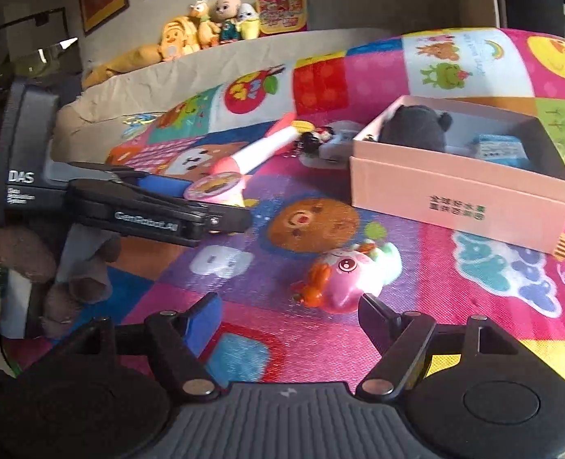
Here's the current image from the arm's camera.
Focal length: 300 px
Depth to pixel (300, 362), please.
(a) 28.6 cm
(b) 50.6 cm
(c) 16.1 cm
Answer: (c) 16.1 cm
What is the distance between the camera and pixel (217, 157)?
(a) 46.0 cm
(b) 100.6 cm
Answer: (a) 46.0 cm
How far from the camera would you say pixel (517, 295) is?
(a) 16.5 cm
(b) 8.6 cm
(c) 60.8 cm
(d) 31.6 cm
Answer: (a) 16.5 cm
Tell me the distance from the viewpoint to pixel (270, 99).
(a) 104.6 cm
(b) 52.2 cm
Answer: (b) 52.2 cm
How far does pixel (455, 69) lie from the point of view of this shot?
(a) 17.9 cm
(b) 35.4 cm
Answer: (b) 35.4 cm
By how much does the camera's distance to pixel (399, 48) exceed its distance to pixel (508, 310)?
(a) 39.6 cm
(b) 9.9 cm
(c) 24.9 cm
(d) 15.7 cm
Answer: (c) 24.9 cm
